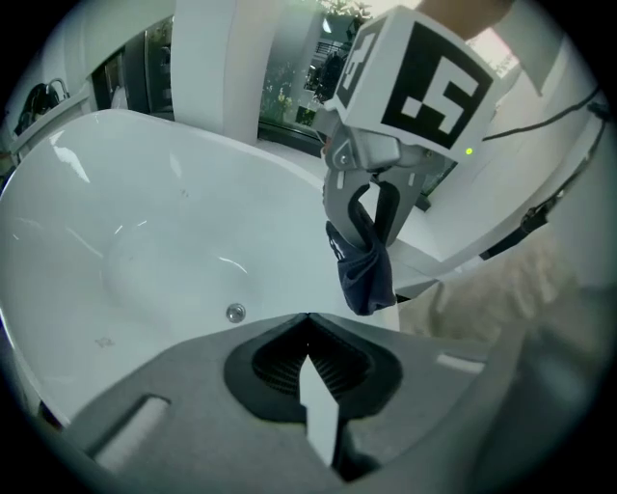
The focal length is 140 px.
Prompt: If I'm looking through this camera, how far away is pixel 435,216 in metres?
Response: around 0.555 meters

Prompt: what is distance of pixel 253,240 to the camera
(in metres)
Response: around 0.430 meters

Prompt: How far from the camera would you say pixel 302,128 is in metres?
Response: around 0.554 meters

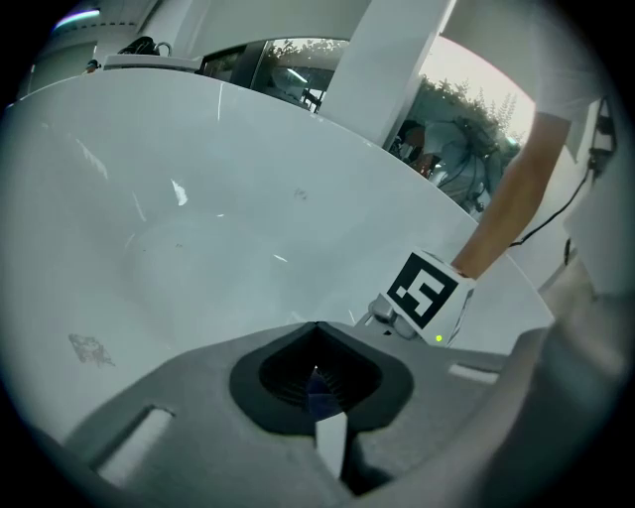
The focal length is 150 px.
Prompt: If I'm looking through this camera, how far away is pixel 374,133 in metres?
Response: around 0.344 meters

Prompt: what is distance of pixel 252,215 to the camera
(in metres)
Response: around 0.481 meters

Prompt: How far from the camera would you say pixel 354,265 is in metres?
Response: around 0.417 meters

